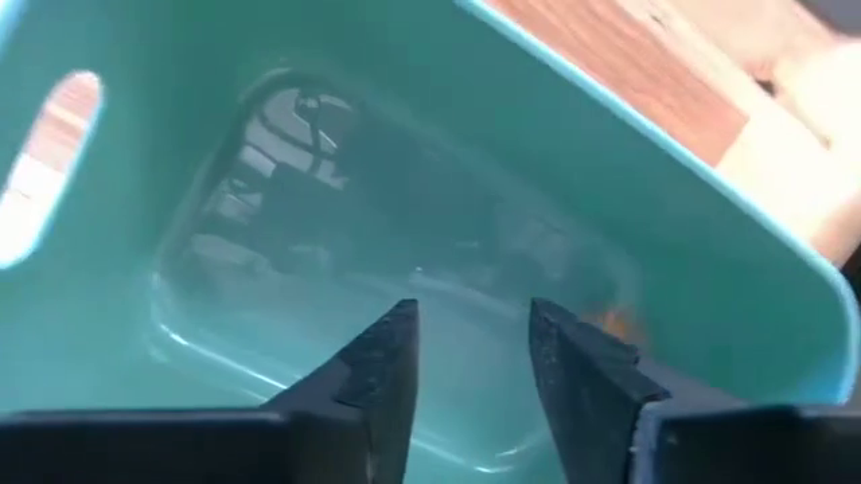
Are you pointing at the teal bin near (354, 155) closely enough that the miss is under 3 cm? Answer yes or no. no
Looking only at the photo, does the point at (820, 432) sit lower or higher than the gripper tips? lower
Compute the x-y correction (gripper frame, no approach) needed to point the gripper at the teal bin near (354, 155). 4.1 cm to the left, then 3.0 cm up
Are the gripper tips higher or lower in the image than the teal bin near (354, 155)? lower
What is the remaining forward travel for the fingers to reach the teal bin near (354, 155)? roughly 6.3 cm
